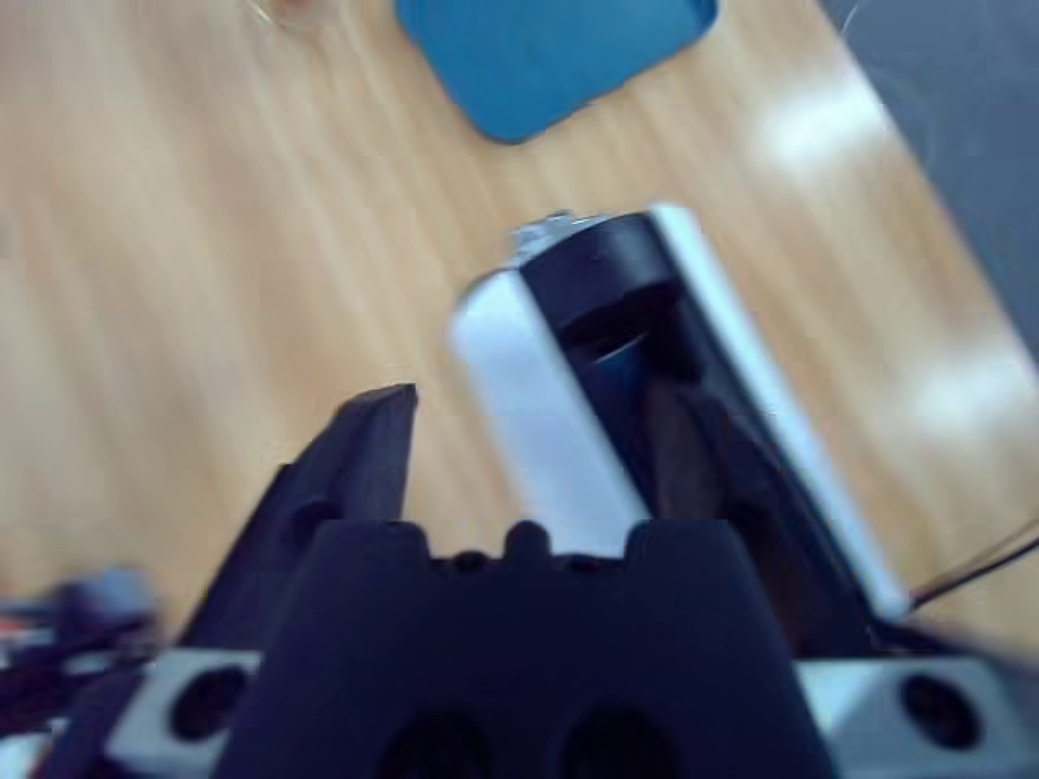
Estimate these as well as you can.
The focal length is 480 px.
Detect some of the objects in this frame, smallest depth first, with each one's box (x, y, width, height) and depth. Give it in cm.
- black and white device: [42, 206, 997, 573], 5.2 cm
- blue plastic tray: [396, 0, 322, 143], 38.5 cm

